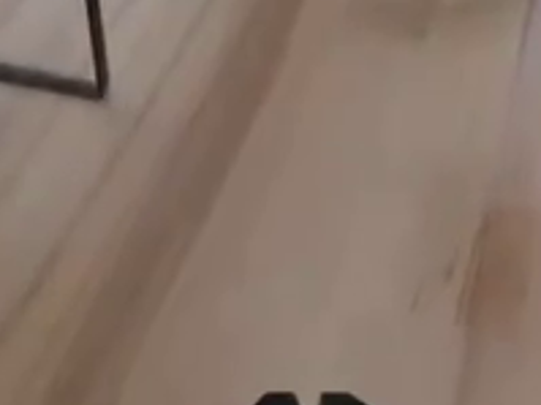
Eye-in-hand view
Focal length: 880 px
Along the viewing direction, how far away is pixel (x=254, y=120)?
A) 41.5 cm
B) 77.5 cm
A)
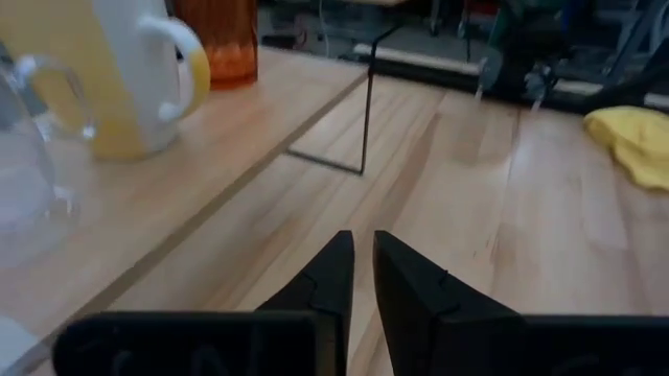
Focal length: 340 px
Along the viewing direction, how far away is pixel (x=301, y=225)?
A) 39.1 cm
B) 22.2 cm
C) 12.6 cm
A)
